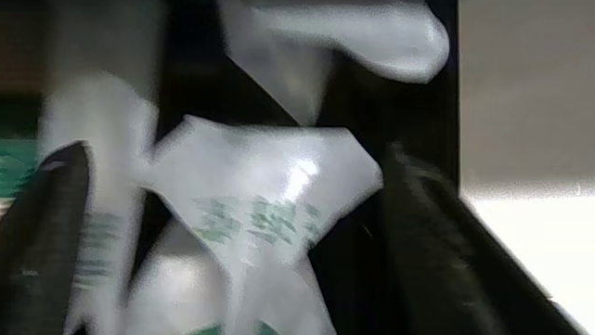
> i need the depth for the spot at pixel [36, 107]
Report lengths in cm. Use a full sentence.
Seen from the camera, the spot at pixel [36, 107] lies at a depth of 15 cm.
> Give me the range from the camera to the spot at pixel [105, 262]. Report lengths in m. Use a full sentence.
From where the picture was taken, the spot at pixel [105, 262] is about 0.14 m away.
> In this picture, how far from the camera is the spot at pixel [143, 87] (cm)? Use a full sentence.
In camera coordinates, the spot at pixel [143, 87] has a depth of 14 cm.
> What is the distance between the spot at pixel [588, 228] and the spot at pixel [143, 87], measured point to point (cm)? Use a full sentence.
The estimated distance from the spot at pixel [143, 87] to the spot at pixel [588, 228] is 28 cm.
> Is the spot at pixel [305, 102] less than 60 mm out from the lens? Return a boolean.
False
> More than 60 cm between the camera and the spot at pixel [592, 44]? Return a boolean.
False
